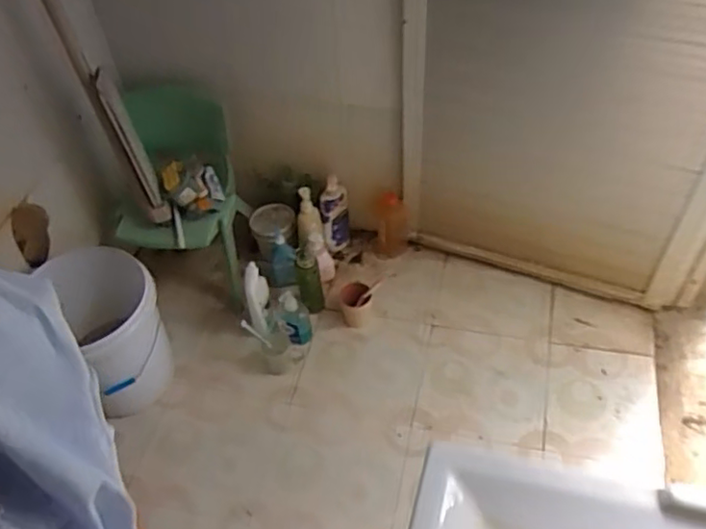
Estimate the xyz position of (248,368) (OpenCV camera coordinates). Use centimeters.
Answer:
(-26.0, 26.0, 155.0)

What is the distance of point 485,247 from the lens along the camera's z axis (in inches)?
66.42

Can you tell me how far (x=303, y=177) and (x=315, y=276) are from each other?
0.30m

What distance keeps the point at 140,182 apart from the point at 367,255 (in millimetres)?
632

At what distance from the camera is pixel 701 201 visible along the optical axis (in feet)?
4.34

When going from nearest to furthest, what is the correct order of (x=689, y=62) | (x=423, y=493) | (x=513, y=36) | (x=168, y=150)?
(x=423, y=493) → (x=689, y=62) → (x=513, y=36) → (x=168, y=150)

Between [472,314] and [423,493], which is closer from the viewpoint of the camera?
[423,493]

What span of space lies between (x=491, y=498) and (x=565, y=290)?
1.18 metres

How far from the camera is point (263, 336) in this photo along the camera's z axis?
150.0 centimetres

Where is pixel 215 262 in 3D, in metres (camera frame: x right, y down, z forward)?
(-0.393, -0.006, 1.786)

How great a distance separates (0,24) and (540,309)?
139.9 cm

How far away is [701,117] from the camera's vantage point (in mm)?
1175

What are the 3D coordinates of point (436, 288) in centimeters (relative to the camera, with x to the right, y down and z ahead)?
(22.6, 6.5, 169.5)

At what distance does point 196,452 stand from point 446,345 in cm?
65.4

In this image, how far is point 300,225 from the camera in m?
1.62

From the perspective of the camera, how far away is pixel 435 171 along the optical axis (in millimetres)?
1631

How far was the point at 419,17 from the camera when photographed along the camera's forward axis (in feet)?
4.19

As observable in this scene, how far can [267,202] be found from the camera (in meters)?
1.79

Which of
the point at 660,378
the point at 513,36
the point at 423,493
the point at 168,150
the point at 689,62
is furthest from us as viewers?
the point at 168,150

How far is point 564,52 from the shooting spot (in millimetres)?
1278

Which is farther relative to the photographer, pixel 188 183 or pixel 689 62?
pixel 188 183

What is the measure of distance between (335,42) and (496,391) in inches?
35.60

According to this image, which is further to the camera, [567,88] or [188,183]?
[188,183]
